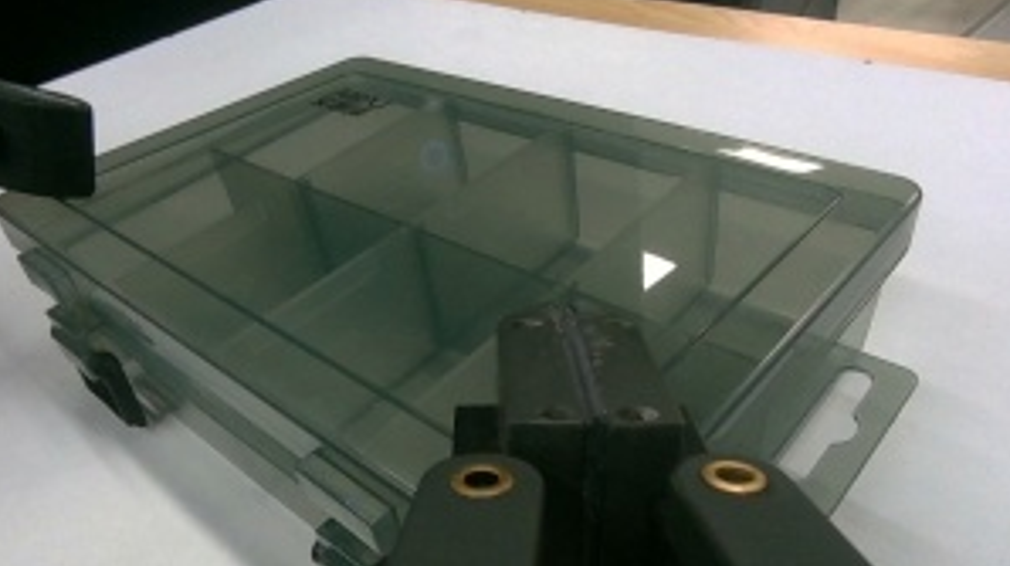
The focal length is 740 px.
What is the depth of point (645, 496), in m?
0.08
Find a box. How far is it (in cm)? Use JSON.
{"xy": [299, 255], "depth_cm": 21.7}
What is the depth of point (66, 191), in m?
0.19
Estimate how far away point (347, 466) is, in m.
0.12
